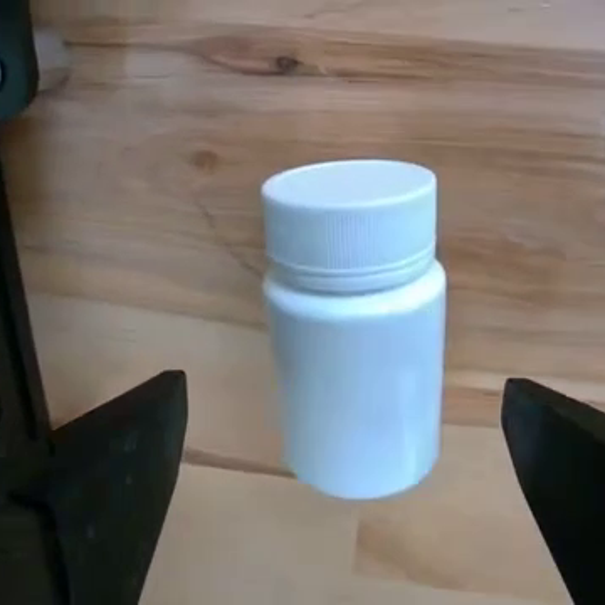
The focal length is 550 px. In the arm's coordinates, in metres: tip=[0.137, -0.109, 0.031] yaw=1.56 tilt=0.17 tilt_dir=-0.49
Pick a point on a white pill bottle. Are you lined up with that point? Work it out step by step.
White pill bottle: pixel (355, 279)
Spot straight below the gripper: (351, 385)
Gap right in the image ~ 0.001 m
Gap up in the image ~ 0.022 m
Image right, in the arm's axes = (cos(yaw), sin(yaw)) = (cos(1.56), sin(1.56)) = (0.011, 1.000)
Image up, in the arm's axes = (-sin(yaw), cos(yaw)) = (-1.000, 0.011)
Move = gap right * image right + gap up * image up = 0.001 * (0.011, 1.000) + 0.022 * (-1.000, 0.011) = (-0.022, 0.001) m
Target = tip + move = (0.137, -0.109) + (-0.022, 0.001) = (0.115, -0.108) m
Distance to move = sqrt((-0.022)**2 + 0.001**2) = 0.022 m
Lined up (within 0.02 m)? 0.022 >= 0.02, so no
